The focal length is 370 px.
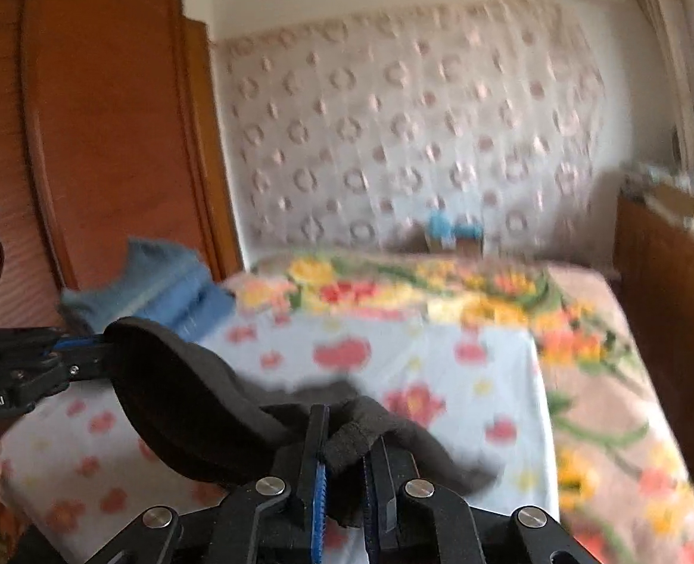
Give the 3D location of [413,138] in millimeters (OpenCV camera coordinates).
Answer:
(374, -816, 1947)

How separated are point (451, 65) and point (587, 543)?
6.825 ft

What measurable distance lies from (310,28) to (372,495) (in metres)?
2.360

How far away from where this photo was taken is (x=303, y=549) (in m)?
0.058

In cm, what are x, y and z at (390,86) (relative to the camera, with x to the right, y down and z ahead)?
(24.5, -110.6, 185.5)

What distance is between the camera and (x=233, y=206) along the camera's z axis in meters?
2.444

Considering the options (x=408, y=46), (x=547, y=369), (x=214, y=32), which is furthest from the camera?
(x=214, y=32)

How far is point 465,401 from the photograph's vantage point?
0.360 m

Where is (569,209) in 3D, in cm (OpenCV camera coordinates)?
(124.2, -43.7, 176.5)

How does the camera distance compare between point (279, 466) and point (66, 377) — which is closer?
point (279, 466)

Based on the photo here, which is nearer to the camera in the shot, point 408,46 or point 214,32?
point 408,46

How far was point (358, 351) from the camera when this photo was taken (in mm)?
474

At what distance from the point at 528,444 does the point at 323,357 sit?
0.276 m

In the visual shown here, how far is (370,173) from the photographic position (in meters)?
2.099

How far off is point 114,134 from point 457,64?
5.521 feet

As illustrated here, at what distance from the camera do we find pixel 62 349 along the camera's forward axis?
0.137 m

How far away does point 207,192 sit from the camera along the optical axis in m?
1.425

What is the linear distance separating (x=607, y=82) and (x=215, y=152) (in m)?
2.414

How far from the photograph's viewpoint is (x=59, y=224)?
2.596 ft

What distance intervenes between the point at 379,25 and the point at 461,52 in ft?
1.569

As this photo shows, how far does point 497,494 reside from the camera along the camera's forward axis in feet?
0.805

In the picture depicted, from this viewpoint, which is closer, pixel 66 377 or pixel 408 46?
pixel 66 377

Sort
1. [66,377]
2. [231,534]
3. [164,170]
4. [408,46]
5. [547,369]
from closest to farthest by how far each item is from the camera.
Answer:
1. [231,534]
2. [66,377]
3. [547,369]
4. [164,170]
5. [408,46]
